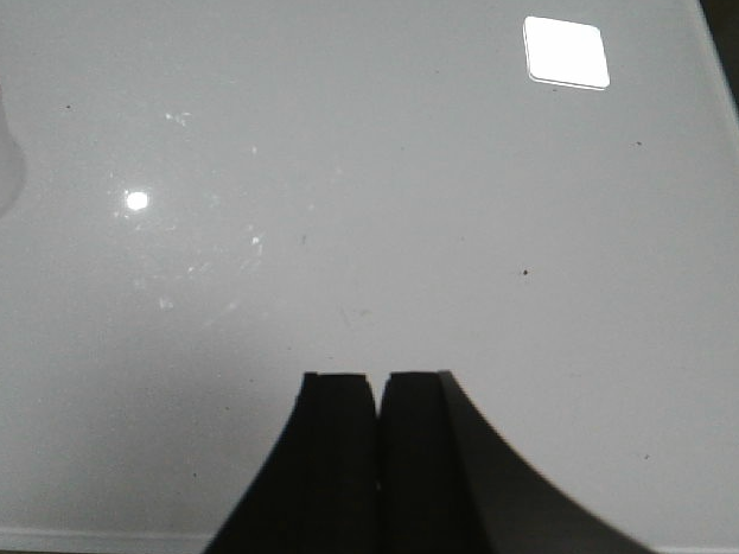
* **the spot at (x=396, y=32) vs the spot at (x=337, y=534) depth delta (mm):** 401
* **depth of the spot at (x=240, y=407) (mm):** 331
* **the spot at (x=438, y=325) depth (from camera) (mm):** 370
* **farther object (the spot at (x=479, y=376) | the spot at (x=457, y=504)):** spot at (x=479, y=376)
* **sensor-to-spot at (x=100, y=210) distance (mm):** 367
